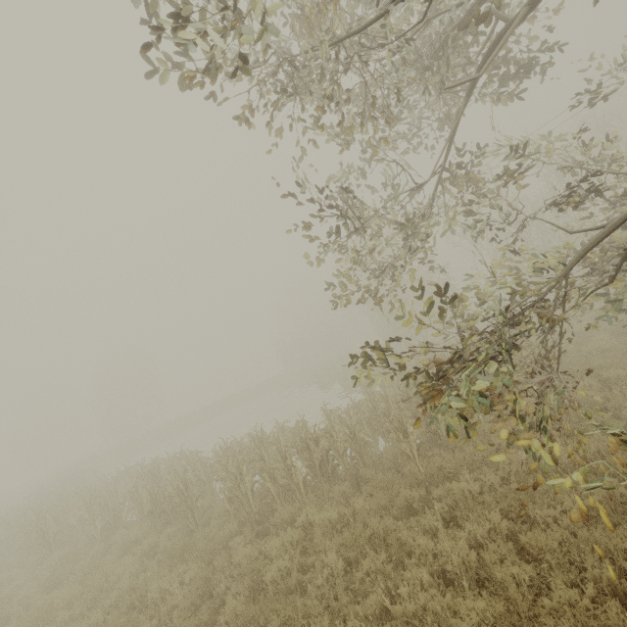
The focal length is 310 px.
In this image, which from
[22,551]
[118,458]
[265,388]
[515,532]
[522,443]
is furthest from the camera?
[265,388]

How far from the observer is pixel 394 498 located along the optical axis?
6996mm

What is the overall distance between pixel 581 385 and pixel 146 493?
14.8 metres

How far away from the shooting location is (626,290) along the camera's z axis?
4938 millimetres

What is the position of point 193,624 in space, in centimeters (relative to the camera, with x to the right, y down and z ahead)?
(-206, 535, 539)

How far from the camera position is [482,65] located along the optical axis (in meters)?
5.09

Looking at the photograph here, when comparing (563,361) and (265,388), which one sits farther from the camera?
(265,388)

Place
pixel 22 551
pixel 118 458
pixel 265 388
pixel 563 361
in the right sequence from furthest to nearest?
pixel 265 388
pixel 118 458
pixel 22 551
pixel 563 361

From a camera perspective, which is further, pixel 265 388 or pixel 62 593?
pixel 265 388

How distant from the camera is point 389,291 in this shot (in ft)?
21.4

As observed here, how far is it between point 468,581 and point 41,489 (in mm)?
30171

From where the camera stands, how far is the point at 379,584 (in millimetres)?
4859

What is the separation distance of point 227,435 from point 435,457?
22154 millimetres

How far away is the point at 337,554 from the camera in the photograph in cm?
583

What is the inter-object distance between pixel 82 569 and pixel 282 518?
658cm

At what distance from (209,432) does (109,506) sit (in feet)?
62.8

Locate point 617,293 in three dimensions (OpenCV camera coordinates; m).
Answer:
(4.86, -0.32, 5.01)

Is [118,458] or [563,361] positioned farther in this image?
[118,458]

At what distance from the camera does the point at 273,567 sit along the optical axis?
5.79m
